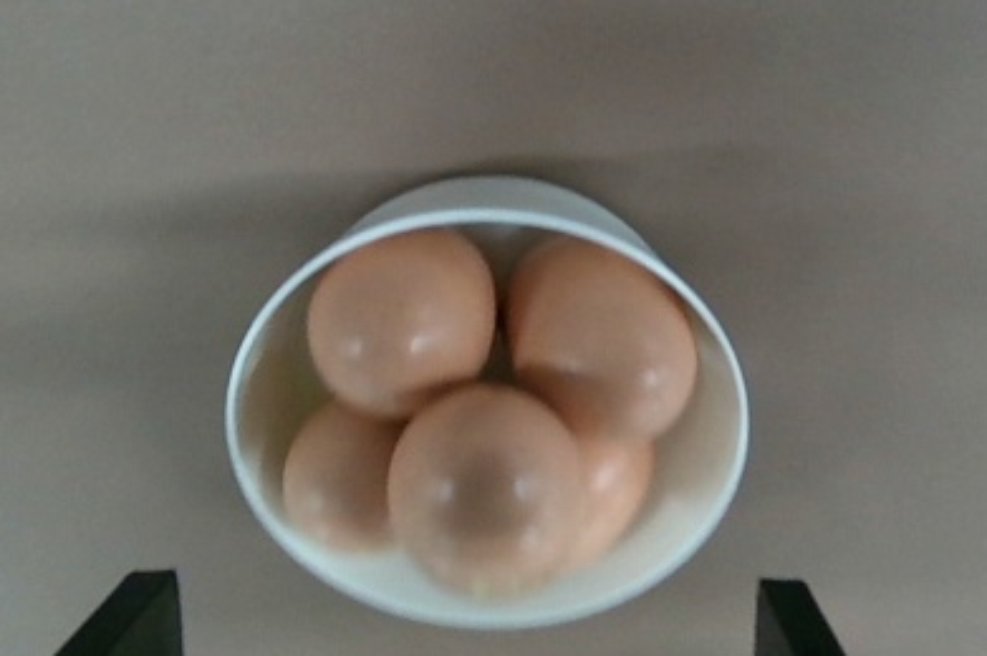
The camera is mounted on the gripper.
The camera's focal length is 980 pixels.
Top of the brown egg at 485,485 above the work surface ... 0.069 meters
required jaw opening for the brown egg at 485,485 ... 0.042 meters
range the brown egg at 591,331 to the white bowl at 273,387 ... 0.079 meters
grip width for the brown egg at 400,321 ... 0.043 meters
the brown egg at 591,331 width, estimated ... 0.049 meters
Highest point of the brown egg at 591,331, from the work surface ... 0.052 meters
